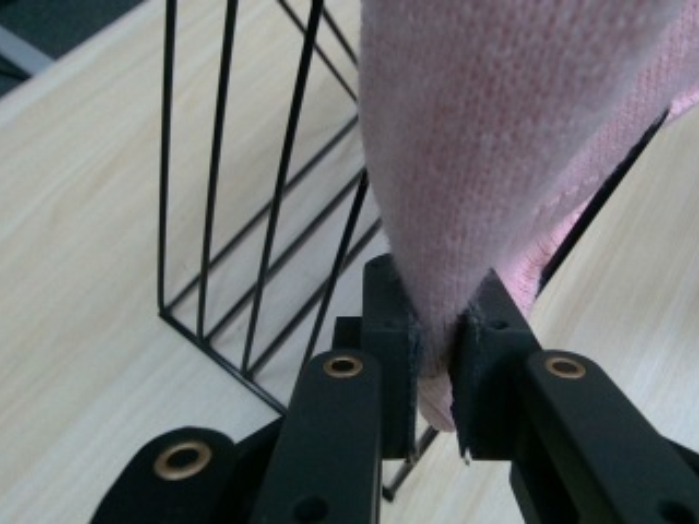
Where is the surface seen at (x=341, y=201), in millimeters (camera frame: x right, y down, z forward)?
(-5, -39, 309)

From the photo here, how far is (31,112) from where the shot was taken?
357 millimetres

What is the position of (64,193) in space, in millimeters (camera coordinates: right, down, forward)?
(-187, -45, 323)

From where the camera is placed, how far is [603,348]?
0.259 metres

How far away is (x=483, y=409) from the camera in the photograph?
80 millimetres

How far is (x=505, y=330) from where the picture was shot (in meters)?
0.079

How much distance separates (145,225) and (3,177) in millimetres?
110

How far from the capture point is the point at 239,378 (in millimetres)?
258

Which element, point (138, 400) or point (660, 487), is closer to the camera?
point (660, 487)

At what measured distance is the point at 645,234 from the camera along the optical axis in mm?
289

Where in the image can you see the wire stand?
(247, 219)

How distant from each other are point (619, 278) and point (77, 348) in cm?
31.8

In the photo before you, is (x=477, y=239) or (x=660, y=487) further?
(x=477, y=239)

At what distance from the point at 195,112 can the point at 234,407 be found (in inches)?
8.45

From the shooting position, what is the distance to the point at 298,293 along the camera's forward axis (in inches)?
11.08

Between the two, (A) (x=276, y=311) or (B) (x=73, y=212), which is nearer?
(A) (x=276, y=311)

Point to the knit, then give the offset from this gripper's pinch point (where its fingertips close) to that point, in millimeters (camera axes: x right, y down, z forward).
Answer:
[488,140], offset (1, -24, -50)

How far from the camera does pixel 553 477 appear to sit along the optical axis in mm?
66

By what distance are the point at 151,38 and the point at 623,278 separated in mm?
392
